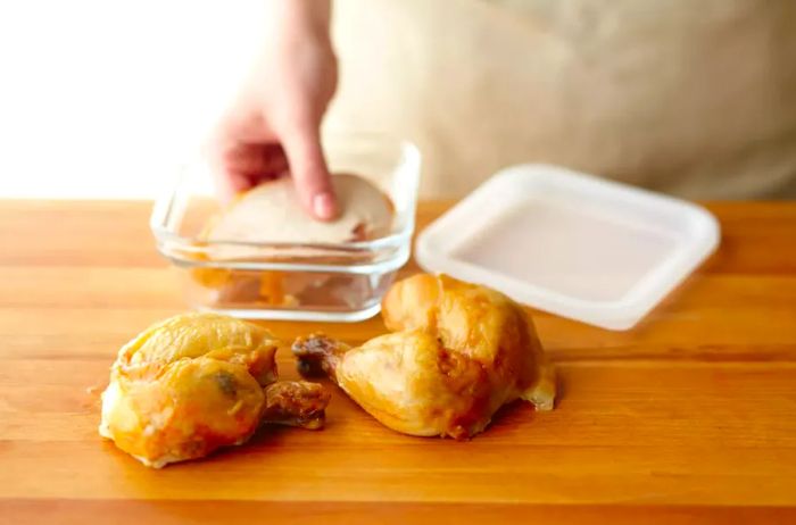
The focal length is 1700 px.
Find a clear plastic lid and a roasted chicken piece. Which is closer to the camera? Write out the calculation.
Clear plastic lid: pixel (571, 242), depth: about 109.9 cm
Roasted chicken piece: pixel (439, 358), depth: about 90.4 cm
Depths: 90.4 < 109.9
Closer to the camera: roasted chicken piece
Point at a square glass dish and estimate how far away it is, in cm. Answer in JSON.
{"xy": [291, 263], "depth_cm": 99.9}
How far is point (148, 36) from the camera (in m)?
1.43
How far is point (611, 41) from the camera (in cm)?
119.9
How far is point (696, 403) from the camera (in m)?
0.93
